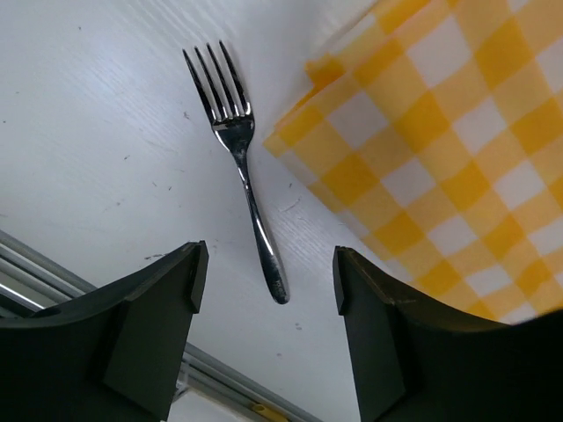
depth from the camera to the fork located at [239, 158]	21.2 cm
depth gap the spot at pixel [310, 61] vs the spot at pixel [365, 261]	5.8 cm
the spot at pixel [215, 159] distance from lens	21.6 cm
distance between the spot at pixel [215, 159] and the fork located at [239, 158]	1.6 cm
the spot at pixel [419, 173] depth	20.5 cm
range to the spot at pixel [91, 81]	19.3 cm
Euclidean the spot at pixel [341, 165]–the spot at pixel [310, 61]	6.0 cm
